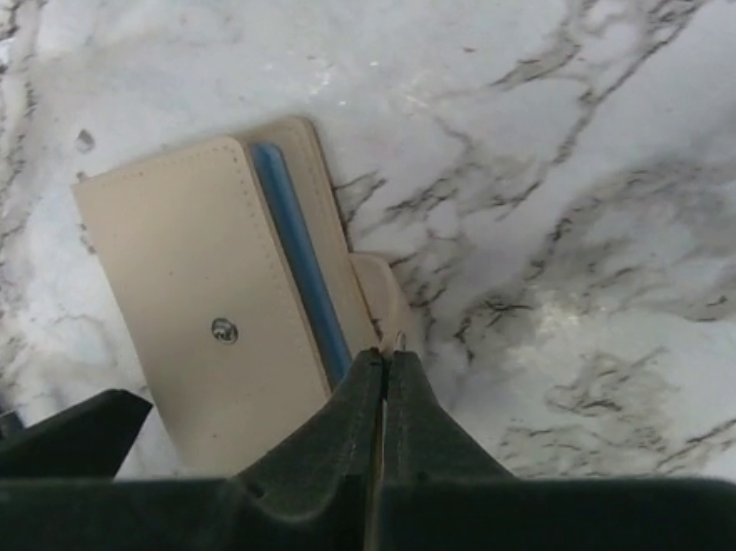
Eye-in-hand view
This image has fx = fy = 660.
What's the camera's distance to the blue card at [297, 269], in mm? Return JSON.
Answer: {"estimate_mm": 183}
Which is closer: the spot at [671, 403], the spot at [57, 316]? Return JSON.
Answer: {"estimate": "spot at [671, 403]"}
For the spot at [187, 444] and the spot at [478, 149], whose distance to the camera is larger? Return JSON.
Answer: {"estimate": "spot at [187, 444]"}
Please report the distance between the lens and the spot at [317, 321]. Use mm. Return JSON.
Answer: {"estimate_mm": 186}
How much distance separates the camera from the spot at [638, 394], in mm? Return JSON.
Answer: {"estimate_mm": 175}
